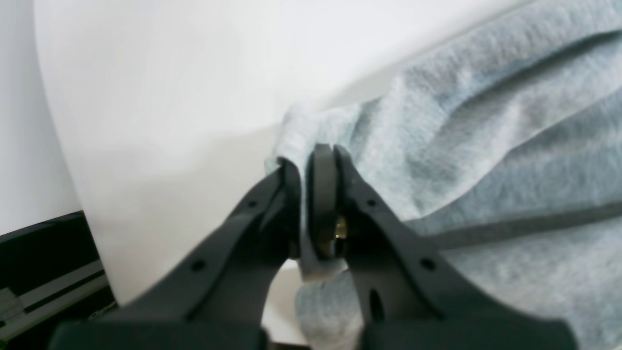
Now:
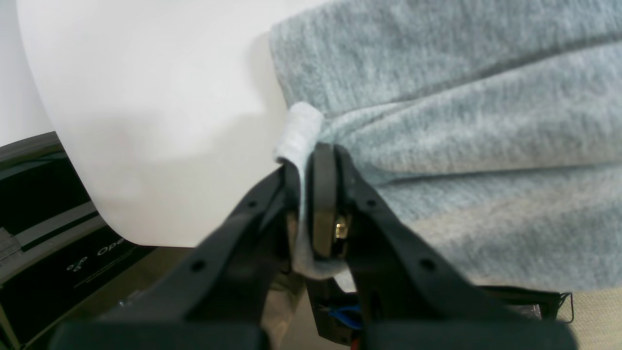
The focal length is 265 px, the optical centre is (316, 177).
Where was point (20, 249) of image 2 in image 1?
[23, 310]
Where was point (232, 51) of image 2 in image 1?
[253, 175]
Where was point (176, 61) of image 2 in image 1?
[208, 177]
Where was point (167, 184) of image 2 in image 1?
hidden
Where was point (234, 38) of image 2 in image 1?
[256, 167]
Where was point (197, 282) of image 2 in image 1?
on the gripper
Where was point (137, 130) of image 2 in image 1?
[167, 223]
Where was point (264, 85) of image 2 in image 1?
hidden
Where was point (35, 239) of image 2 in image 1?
[36, 301]
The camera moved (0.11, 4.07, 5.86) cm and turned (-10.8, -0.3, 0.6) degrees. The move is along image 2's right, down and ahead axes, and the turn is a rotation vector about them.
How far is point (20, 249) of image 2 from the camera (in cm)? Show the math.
Same point in image 1: (23, 310)
Lens distortion: too large to triangulate
Estimated depth ~ 65.0 cm
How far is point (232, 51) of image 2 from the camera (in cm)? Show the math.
Same point in image 1: (253, 175)
Lens distortion: small
Corrected for the turn = (253, 175) rotated by (10.8, 0.3, -0.6) degrees = (253, 125)
Shift in y = 125 - 51 = 74 px
Pixels from centre = 125 - 177 = -52 px
Depth = (focal length * move down - pixels from centre * move ahead) / shift = (265 * 4.07 - (-52) * 5.86) / 74 = (1078.55 - (-304.72)) / 74 = 1383.27 / 74 = 18.7 cm
